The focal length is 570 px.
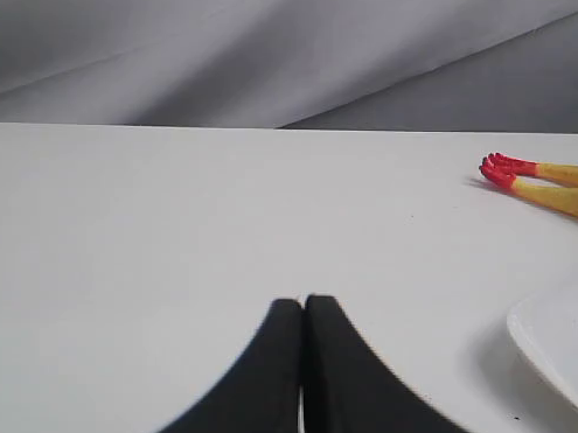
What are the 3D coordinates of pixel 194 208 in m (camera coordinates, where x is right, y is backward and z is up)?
(-0.060, -0.368, 0.005)

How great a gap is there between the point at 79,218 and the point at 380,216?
18.6cm

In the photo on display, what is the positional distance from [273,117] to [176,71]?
0.097 meters

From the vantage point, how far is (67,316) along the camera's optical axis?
27.8 centimetres

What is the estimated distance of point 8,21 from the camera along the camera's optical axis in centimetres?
46.3

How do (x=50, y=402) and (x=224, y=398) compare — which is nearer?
(x=224, y=398)

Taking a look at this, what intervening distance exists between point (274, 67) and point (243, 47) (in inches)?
1.30

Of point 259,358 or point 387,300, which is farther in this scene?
point 387,300

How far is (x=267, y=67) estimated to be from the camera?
510 millimetres

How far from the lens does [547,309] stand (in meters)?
0.293

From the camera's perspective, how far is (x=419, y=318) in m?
0.288

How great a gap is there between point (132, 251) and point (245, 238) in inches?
2.53

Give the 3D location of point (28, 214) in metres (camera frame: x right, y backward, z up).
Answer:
(-0.159, -0.358, 0.002)

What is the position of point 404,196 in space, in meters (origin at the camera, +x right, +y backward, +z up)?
(0.079, -0.390, 0.014)

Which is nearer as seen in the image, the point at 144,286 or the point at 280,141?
the point at 144,286

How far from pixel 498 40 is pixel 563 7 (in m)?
0.062

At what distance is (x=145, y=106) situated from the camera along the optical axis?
516mm

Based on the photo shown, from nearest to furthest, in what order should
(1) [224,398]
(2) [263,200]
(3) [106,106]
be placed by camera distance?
(1) [224,398]
(2) [263,200]
(3) [106,106]

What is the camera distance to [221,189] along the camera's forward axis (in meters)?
0.390

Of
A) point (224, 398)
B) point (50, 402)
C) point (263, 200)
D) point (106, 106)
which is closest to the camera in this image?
point (224, 398)

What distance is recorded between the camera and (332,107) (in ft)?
1.764

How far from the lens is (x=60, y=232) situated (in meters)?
0.340

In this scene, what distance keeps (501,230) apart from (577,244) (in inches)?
1.72
